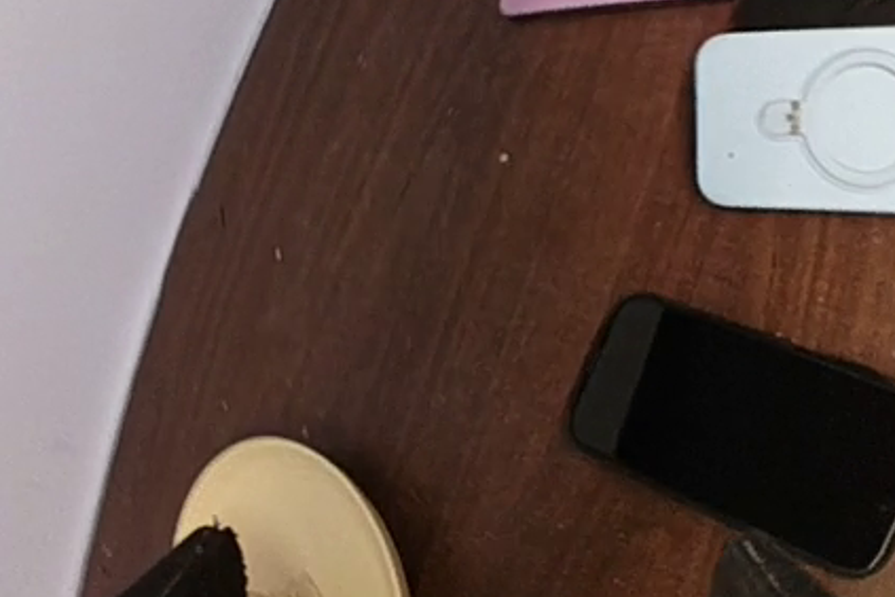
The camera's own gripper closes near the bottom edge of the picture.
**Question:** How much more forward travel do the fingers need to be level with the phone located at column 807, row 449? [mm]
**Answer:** about 120 millimeters

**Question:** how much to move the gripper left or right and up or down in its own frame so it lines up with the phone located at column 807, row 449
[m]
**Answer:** right 0.126 meters, down 0.098 meters

